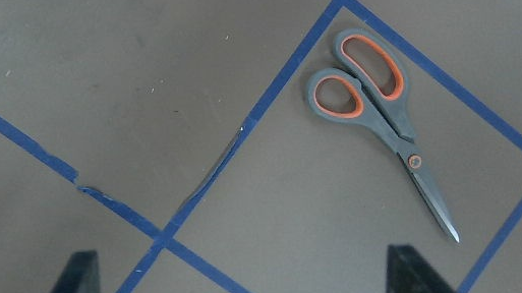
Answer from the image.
Q1. fingertips—the scissors distance? Give it in inches.
A1. 10.1 inches.

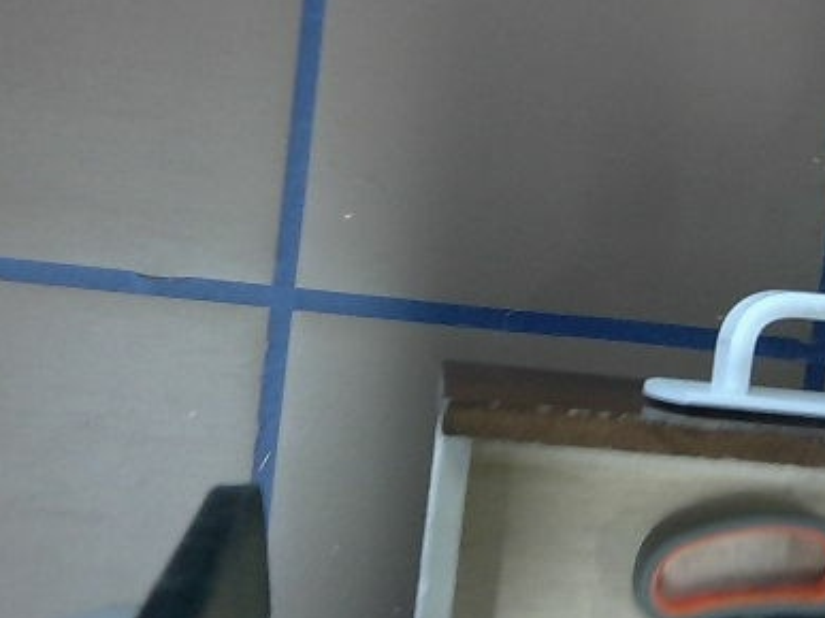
Q2. fingertips—the scissors @ (757, 576) distance? Give it in inches.
A2. 7.9 inches.

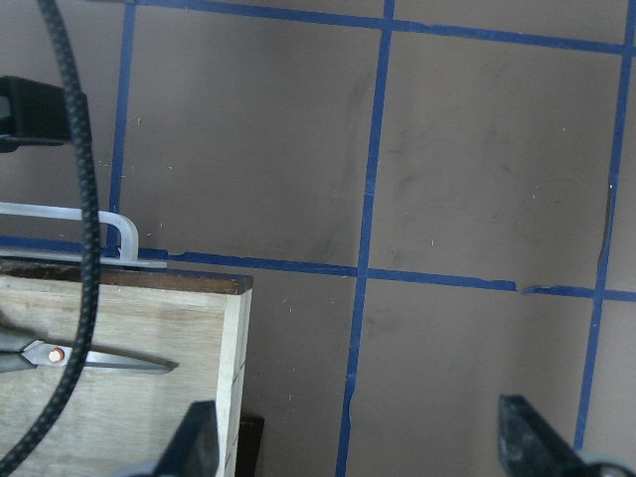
Q3. fingertips—the scissors distance? Give it in inches.
A3. 10.7 inches.

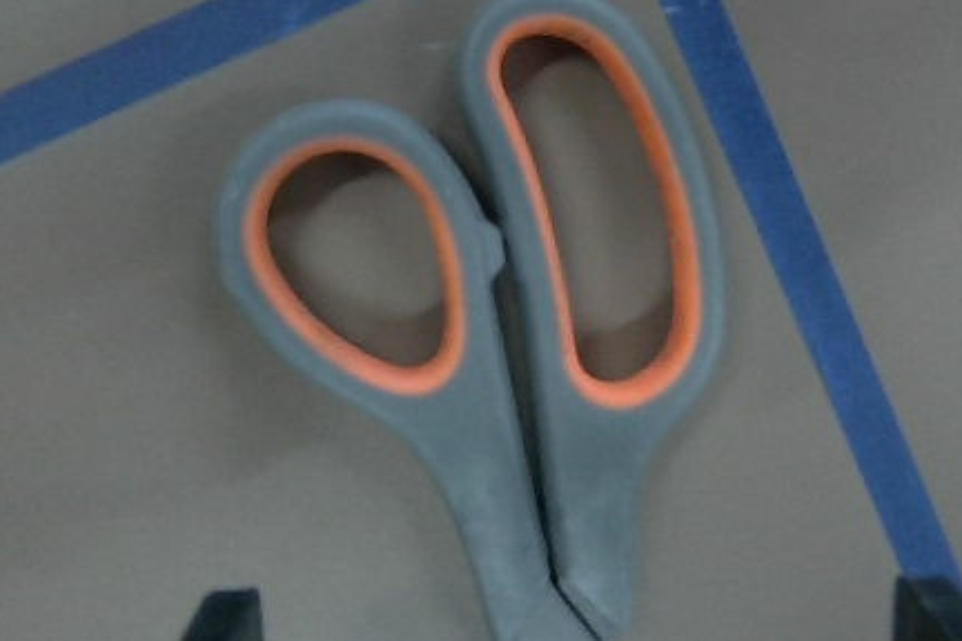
Q4. fingertips—the scissors distance? Give it in inches.
A4. 0.4 inches.

